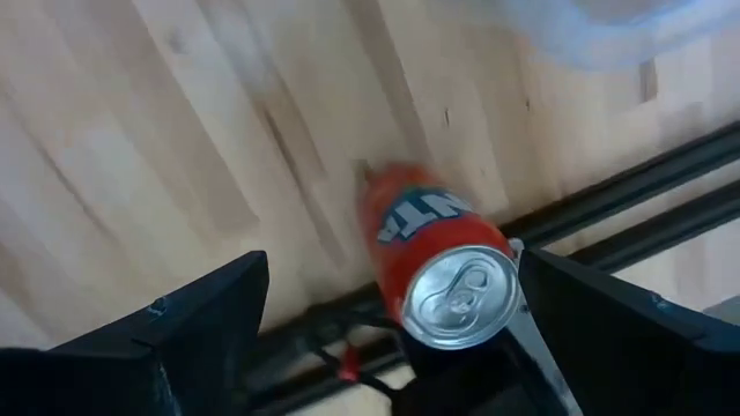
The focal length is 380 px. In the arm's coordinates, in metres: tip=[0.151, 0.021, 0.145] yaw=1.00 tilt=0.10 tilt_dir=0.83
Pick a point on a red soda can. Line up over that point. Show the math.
Red soda can: at (441, 252)
Going straight down, the gripper lands at: (359, 148)
Error right in the picture ≈ 0.024 m
Error up in the picture ≈ -0.019 m
Picture right, in the arm's axes = (cos(yaw), sin(yaw)) = (cos(1.00), sin(1.00)) = (0.540, 0.841)
Picture up, in the arm's axes = (-sin(yaw), cos(yaw)) = (-0.841, 0.540)
Move = error right * picture right + error up * picture up = 0.024 * (0.540, 0.841) + (-0.019) * (-0.841, 0.540) = (0.029, 0.010) m
Goal = tip + move = (0.151, 0.021) + (0.029, 0.010) = (0.180, 0.031) m
Length of the move = sqrt(0.029^2 + 0.010^2) = 0.031 m
Lined up already (within 0.02 m)? 0.031 >= 0.02, so no
